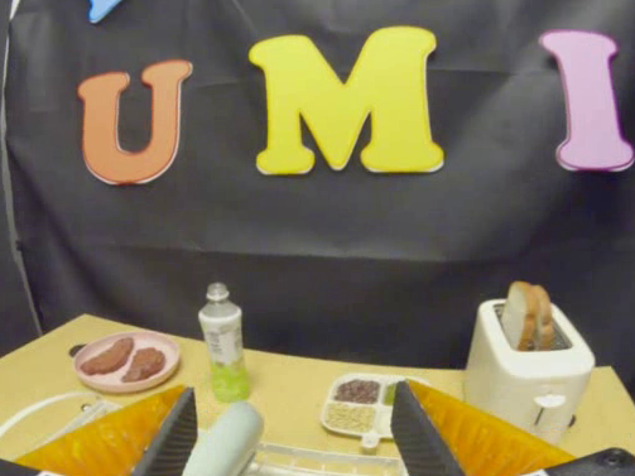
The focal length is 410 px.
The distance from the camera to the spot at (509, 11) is 60.2 cm.
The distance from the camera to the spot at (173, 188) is 80.2 cm.
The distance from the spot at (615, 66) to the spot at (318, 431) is 89.8 cm.
